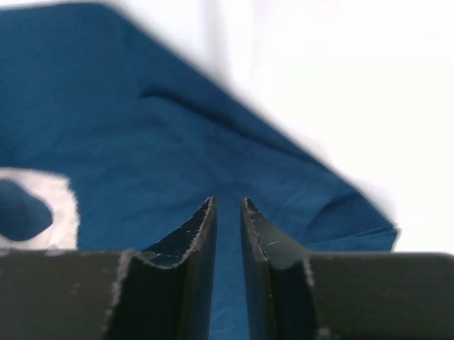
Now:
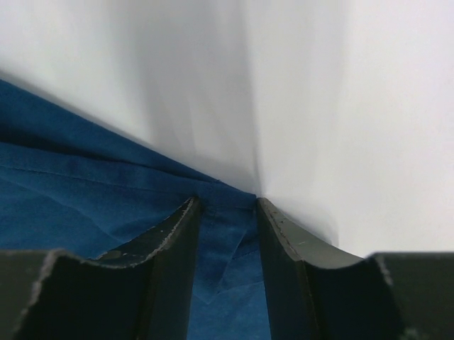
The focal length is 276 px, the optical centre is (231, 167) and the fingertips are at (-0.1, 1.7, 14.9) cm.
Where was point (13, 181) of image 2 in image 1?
[175, 134]
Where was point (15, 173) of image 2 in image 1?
[179, 128]
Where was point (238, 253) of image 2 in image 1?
[318, 216]
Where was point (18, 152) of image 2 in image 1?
[184, 113]
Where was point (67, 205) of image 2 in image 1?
[201, 158]
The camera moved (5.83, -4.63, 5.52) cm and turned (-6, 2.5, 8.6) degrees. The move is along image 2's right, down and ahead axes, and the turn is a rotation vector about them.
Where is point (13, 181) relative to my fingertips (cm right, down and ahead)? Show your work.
Match in image 1: (175, 134)
Lens distortion: small
With the camera's turn undone = (175, 134) rotated by (6, -2.5, -8.6) degrees = (155, 114)
Shift in x = 155 − 13 = 142 px
Pixels from centre = 155 − 231 = -76 px
Depth = (focal length × move right − pixels from centre × move ahead) ÷ shift = (276 × 5.83 − (-76) × 5.52) ÷ 142 = (1609.08 − (-419.52)) ÷ 142 = 2028.6 ÷ 142 = 14.3 cm
Right of the camera ≈ -11.5 cm
Down from the camera ≈ 0.8 cm
From the fingertips = (right, down, depth) − fingertips = (-11.5, 0.8, 14.3) − (-0.1, 1.7, 14.9) = (-11.4, -0.9, -0.6) cm
Between the fingers? no
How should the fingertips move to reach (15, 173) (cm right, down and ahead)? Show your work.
Match in image 1: (179, 128)
Lens distortion: small
With the camera's turn undone = (179, 128) rotated by (6, -2.5, -8.6) degrees = (158, 107)
Shift in x = 158 − 15 = 143 px
Pixels from centre = 158 − 231 = -73 px
Depth = (focal length × move right − pixels from centre × move ahead) ÷ shift = (276 × 5.83 − (-73) × 5.52) ÷ 143 = (1609.08 − (-402.96)) ÷ 143 = 2012.04 ÷ 143 = 14.1 cm
Right of the camera ≈ -11.3 cm
Down from the camera ≈ 0.3 cm
From the fingertips = (right, down, depth) − fingertips = (-11.3, 0.3, 14.1) − (-0.1, 1.7, 14.9) = (-11.2, -1.4, -0.8) cm
Between the fingers? no
